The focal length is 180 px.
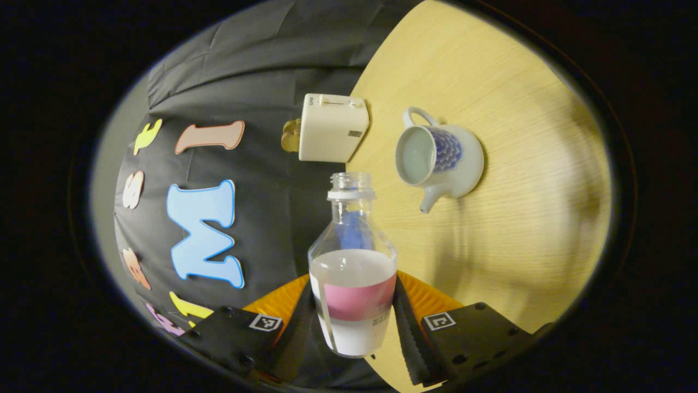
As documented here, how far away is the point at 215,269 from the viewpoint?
384 mm

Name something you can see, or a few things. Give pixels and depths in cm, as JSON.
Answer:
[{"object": "white teapot", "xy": [439, 158], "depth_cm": 12.7}]

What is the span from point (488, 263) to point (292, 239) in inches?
19.11

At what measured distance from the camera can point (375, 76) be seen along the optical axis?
0.345 meters

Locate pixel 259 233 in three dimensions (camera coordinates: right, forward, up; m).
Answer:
(-0.267, 0.465, -0.117)

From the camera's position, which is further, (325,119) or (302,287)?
(325,119)

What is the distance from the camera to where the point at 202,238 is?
1.300ft

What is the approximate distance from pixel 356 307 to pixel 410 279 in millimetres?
51

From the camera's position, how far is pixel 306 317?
8.2cm

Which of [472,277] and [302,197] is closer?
[472,277]

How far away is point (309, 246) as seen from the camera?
1.634ft

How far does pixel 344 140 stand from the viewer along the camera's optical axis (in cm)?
43.7

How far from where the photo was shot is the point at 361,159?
0.481m

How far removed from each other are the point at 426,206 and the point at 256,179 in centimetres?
51.8

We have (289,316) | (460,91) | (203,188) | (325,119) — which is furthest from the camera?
(203,188)

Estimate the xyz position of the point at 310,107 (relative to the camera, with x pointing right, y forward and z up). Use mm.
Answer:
(-89, 341, 240)

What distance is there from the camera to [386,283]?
97 mm

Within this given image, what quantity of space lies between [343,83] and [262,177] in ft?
1.737
